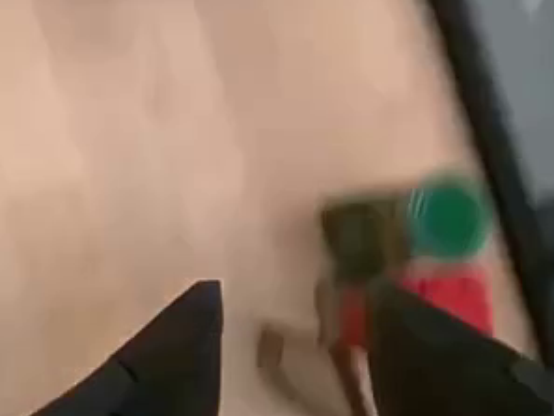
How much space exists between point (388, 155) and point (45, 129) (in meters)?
0.214

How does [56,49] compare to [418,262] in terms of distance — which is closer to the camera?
[418,262]

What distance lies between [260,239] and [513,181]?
0.174m

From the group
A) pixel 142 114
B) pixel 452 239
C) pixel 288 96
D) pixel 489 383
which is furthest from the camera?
pixel 288 96

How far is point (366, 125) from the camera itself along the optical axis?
0.395m

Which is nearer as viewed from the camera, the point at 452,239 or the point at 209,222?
the point at 452,239

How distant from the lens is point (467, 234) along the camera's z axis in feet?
0.945

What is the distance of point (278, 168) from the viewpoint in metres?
0.374

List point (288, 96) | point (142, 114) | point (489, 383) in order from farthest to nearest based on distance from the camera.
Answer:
point (288, 96) → point (142, 114) → point (489, 383)

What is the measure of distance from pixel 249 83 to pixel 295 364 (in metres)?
0.175

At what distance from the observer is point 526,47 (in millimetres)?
1558

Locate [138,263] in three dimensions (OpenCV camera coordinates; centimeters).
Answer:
(-8.0, 3.2, 34.4)

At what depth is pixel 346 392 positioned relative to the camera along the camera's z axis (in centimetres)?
38.4

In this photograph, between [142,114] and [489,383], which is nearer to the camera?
[489,383]

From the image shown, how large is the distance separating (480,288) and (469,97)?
15.0 centimetres

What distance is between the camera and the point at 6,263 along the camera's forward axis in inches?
12.62

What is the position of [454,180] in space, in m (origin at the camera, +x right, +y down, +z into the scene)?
(0.082, -0.013, 0.290)

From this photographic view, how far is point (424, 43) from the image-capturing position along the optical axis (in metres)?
0.411

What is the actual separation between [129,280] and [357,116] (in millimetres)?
176

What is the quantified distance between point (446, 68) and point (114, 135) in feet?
0.741

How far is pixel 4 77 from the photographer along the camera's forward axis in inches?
12.77

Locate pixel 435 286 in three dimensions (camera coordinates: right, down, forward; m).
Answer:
(0.077, 0.038, 0.304)

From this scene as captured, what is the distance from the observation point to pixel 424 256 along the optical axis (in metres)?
0.285
